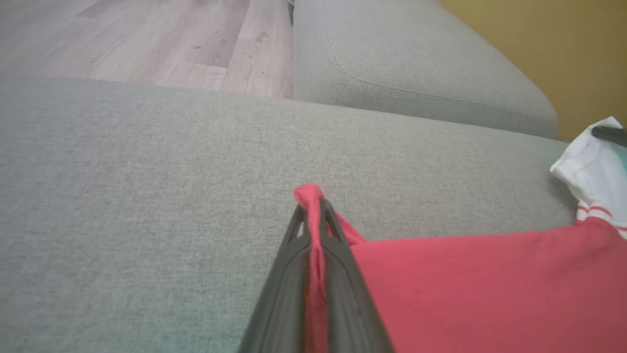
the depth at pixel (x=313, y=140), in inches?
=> 8.1 in
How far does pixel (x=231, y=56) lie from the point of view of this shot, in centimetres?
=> 100.9 cm
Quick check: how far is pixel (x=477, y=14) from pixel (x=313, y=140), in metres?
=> 1.023 m
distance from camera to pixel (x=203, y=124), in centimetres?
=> 19.8 cm
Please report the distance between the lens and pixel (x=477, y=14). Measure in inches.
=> 32.2 in
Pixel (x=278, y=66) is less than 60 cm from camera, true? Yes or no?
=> No
